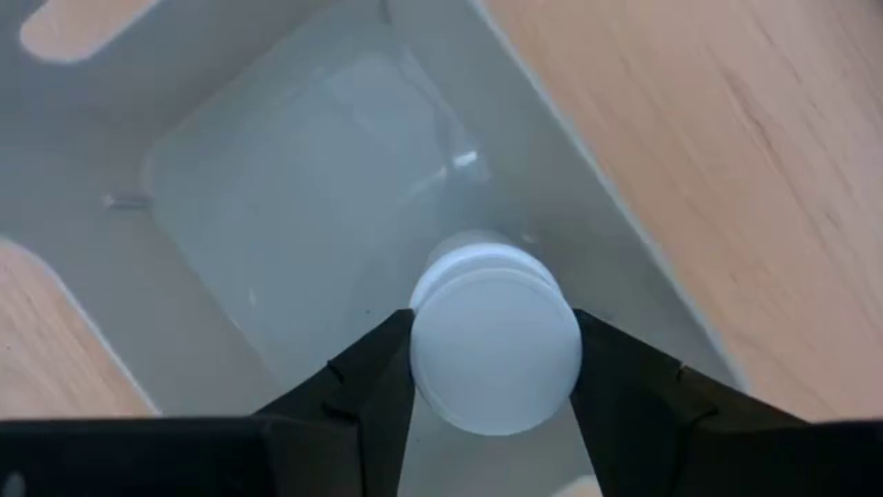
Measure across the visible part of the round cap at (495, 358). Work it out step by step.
True size ≈ 3.5 cm
Endpoints: (495, 268), (495, 434)
Size in pixels = 434 − 268 = 166 px
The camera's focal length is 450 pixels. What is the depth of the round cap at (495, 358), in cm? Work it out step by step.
Depth = focal length × true size / size in pixels = 450 × 3.5 / 166 = 9.5 cm
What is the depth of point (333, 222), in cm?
18.2
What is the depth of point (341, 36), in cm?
17.7
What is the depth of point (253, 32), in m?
0.164
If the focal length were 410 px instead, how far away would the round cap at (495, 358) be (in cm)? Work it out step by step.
Depth = focal length × true size / size in pixels = 410 × 3.5 / 166 = 8.6 cm
